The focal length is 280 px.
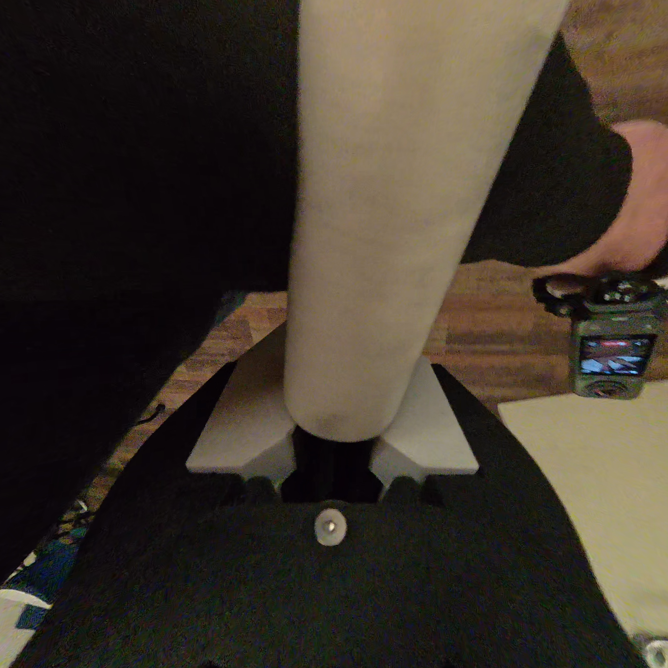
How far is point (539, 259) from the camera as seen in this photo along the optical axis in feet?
0.543

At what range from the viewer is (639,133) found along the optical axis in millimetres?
158

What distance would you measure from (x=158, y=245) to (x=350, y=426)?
0.055 metres

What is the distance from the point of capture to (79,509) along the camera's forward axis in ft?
8.590

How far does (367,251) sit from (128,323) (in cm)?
6.3

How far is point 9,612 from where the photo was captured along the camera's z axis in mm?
1862

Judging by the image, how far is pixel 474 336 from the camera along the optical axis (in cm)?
129.3

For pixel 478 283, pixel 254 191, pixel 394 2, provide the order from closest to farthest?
pixel 394 2 < pixel 254 191 < pixel 478 283

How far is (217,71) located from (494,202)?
0.121 metres

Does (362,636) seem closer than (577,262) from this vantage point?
Yes

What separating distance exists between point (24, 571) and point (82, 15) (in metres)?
3.116

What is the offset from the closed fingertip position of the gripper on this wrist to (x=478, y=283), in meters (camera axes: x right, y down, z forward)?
(0.609, -0.198, 1.029)

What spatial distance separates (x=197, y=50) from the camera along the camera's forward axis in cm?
4.2

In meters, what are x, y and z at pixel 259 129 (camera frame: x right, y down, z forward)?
(-0.013, -0.035, 0.048)

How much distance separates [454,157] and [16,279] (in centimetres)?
7.2

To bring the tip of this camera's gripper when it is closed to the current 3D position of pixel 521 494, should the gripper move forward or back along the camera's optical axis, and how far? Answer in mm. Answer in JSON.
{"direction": "back", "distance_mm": 94}

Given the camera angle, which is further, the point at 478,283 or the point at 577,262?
the point at 478,283

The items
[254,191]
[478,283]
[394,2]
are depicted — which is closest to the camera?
[394,2]

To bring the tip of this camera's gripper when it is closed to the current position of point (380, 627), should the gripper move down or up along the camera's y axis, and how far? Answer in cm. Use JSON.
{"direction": "down", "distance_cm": 5.6}

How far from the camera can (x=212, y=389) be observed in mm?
83

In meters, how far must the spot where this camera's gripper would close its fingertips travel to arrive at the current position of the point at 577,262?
0.163

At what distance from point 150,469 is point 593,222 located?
220mm

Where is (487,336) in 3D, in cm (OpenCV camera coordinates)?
(70.0, 1.2, 128.0)

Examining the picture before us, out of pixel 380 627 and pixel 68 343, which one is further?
pixel 68 343

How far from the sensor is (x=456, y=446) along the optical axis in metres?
0.068

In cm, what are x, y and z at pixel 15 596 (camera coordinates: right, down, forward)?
(-193.7, 159.4, 170.4)

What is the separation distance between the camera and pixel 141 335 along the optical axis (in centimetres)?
7.4
